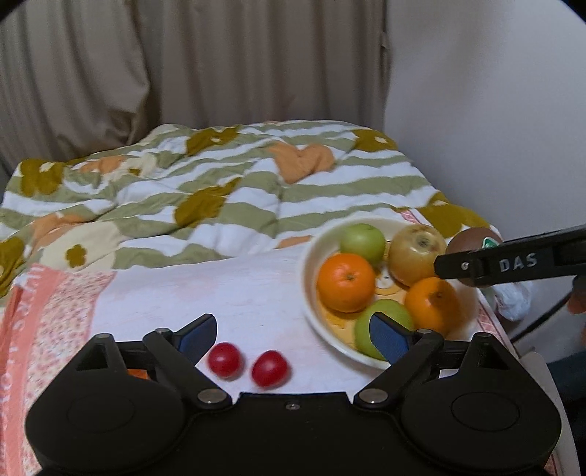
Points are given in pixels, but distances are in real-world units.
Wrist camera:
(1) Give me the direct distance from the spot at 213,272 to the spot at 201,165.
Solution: 64.0 cm
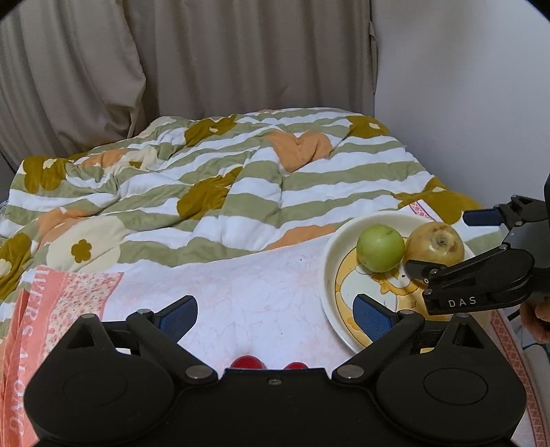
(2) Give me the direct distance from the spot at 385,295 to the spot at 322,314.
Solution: 7.1 cm
